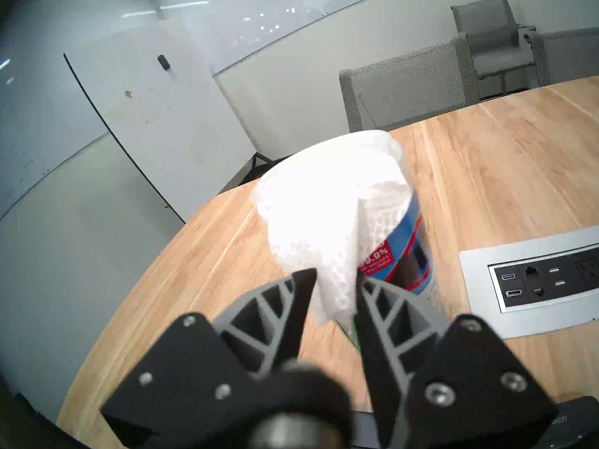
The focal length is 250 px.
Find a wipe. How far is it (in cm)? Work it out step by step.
Position in the image: (333, 200)
Opposite edges: (273, 257), (408, 206)
Size in the image = sqrt((408 - 273)^2 + (257 - 206)^2) = 144 px
Physical size ≈ 7.6 cm
Depth = focal length * physical size / size in the image = 250 * 7.6 / 144 = 13.2 cm
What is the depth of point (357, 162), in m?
0.141
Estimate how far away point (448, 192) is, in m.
0.421
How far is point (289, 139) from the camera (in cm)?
270.5
